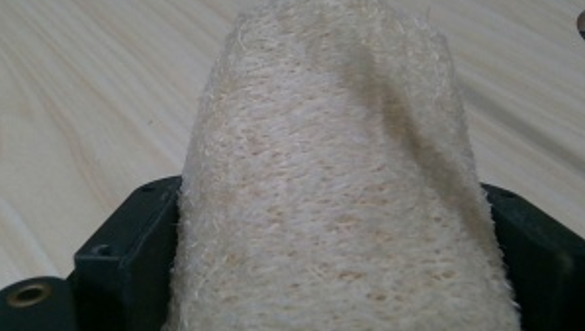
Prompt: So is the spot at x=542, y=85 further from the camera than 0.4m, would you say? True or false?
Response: False

